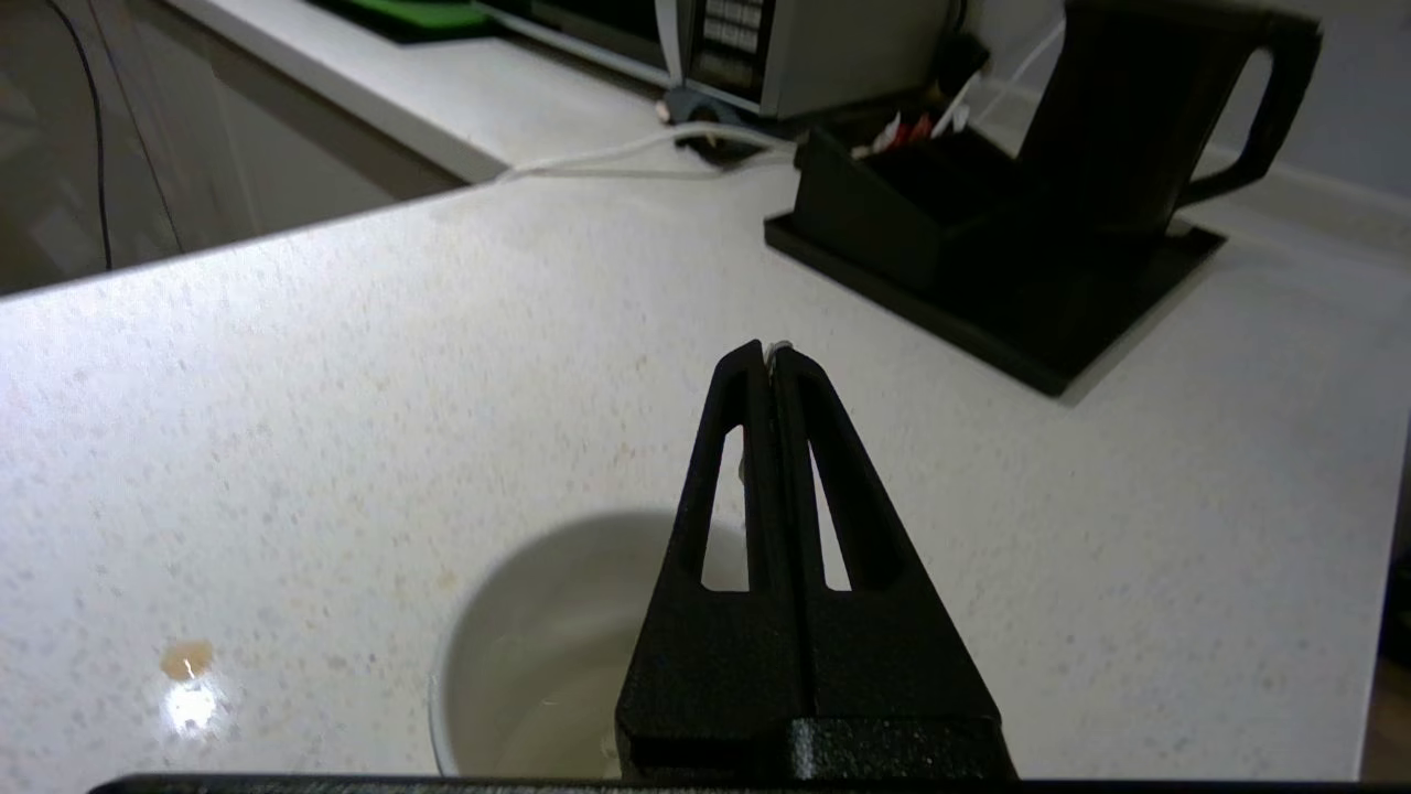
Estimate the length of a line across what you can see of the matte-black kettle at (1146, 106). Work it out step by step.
True span ≈ 18.0 cm
Endpoints: (1051, 77), (1279, 147)
Span in pixels = √((1279 - 1051)² + (147 - 77)²) = 239 px
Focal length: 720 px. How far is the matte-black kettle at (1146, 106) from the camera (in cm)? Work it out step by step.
Depth = focal length × true span / span in pixels = 720 × 18.0 / 239 = 54.2 cm
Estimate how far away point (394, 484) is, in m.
0.315
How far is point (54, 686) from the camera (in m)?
0.230
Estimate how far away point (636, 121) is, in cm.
72.6
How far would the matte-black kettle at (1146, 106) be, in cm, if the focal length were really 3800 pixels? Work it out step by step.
Depth = focal length × true span / span in pixels = 3800 × 18.0 / 239 = 286.2 cm
